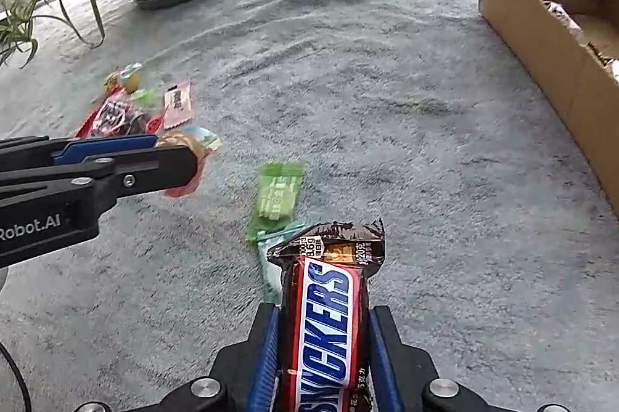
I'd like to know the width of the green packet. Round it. Around 2cm
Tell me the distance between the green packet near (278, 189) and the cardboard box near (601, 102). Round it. Around 19cm
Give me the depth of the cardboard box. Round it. Around 16cm
